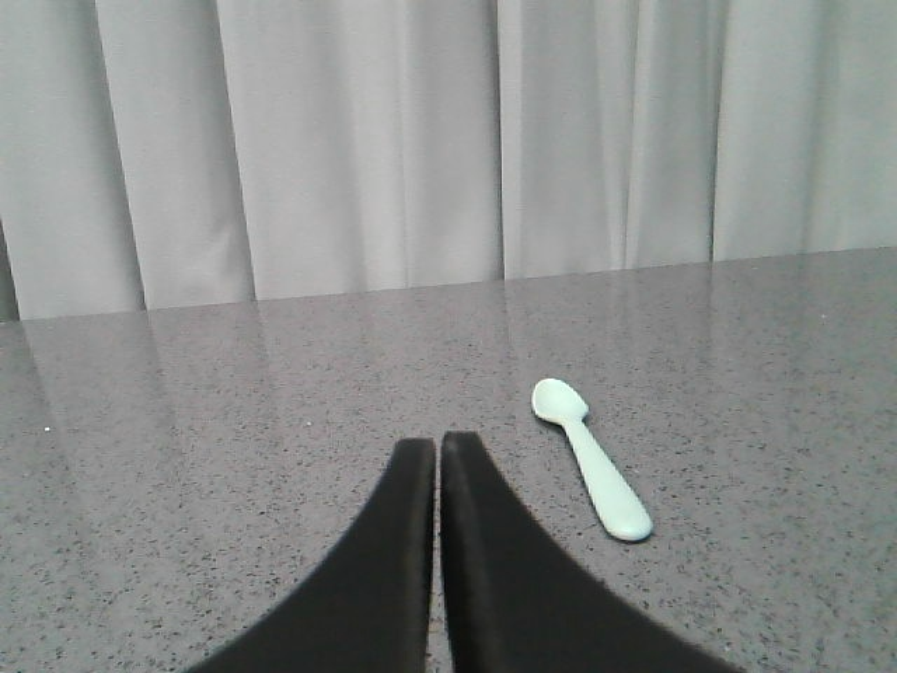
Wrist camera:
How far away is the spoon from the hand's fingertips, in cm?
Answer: approximately 31.7 cm
